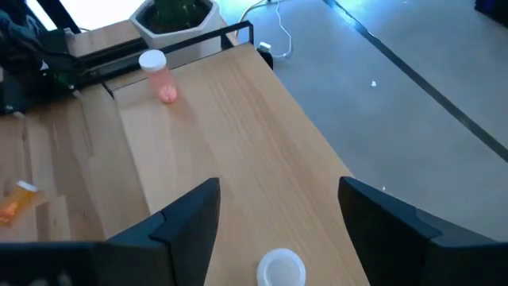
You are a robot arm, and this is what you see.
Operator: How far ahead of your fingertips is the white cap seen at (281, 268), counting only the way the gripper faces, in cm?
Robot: The white cap seen at (281, 268) is 3.3 cm ahead.
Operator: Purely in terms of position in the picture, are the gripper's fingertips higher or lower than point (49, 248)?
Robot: The gripper's fingertips are higher in the picture.
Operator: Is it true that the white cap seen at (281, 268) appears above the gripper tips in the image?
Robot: No.
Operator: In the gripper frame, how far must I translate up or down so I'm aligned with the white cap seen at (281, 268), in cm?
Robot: The white cap seen at (281, 268) is 8.0 cm down.
